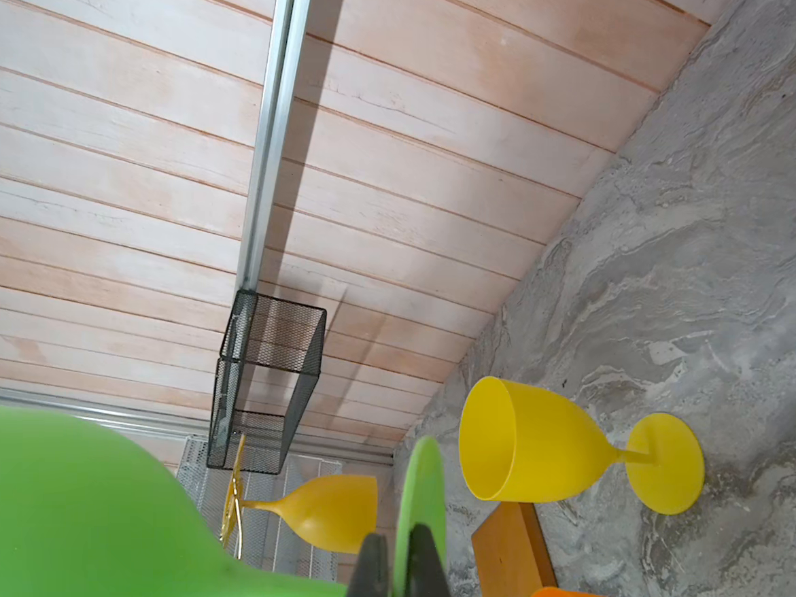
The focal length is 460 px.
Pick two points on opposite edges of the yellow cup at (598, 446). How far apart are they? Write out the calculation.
Physical span ≈ 19.0 cm
Opposite edges: (460, 436), (702, 454)
Span in the image = √((702 - 460)² + (454 - 436)²) = 243 px
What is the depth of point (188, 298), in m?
0.74
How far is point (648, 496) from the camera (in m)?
0.39
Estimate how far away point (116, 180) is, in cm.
59.1
